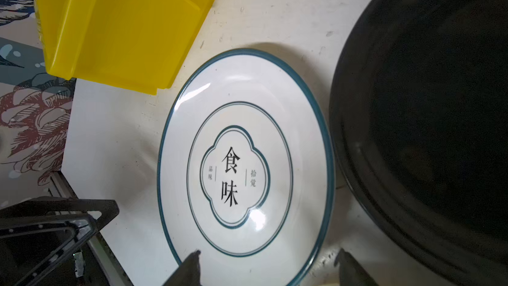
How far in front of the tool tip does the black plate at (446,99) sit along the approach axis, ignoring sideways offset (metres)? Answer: about 0.035 metres
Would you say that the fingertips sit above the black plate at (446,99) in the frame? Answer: no
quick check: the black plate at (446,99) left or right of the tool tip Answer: right
